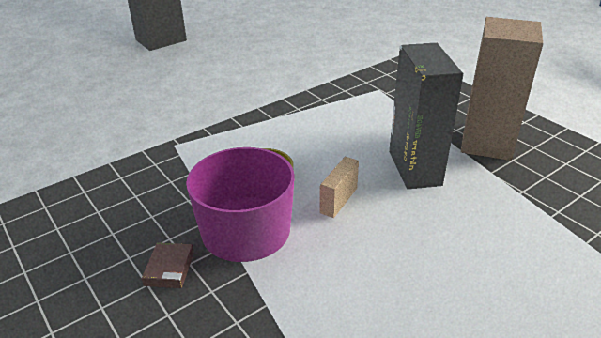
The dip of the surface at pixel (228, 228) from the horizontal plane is 85 degrees.
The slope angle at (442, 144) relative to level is 90 degrees.
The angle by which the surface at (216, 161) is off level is 86 degrees.
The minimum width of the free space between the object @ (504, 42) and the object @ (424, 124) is 51 mm.
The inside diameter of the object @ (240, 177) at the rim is 113 mm.
